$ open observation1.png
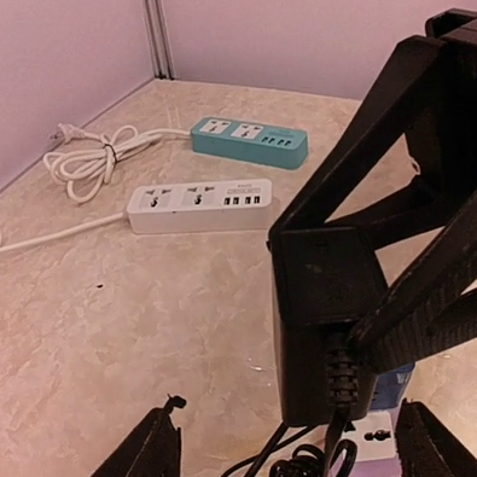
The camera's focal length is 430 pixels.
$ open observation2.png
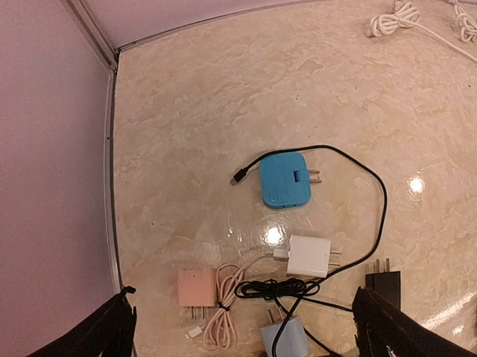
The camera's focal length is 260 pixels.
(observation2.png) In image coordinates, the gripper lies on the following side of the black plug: left.
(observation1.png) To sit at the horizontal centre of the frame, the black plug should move left.
